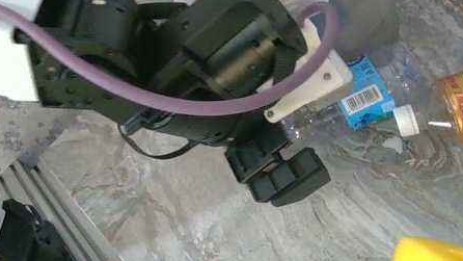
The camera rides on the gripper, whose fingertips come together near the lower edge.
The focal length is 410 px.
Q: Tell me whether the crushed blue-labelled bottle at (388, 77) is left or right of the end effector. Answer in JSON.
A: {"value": "right"}
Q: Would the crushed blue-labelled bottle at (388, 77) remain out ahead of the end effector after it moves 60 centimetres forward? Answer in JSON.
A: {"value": false}
